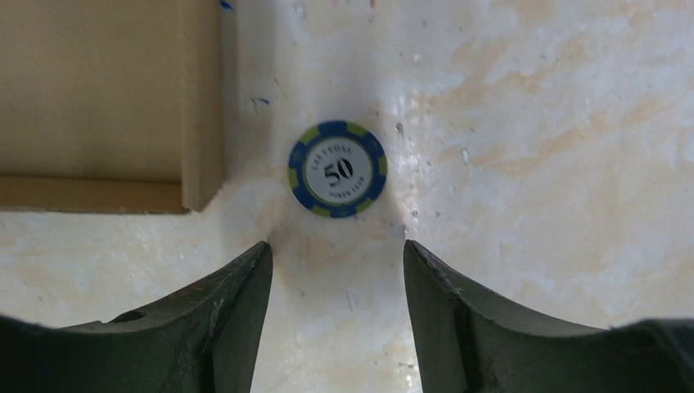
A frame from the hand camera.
gripper opening for the blue poker chip (cm)	4
range the box @ (111, 147) to the blue poker chip @ (338, 164) (cm)	9
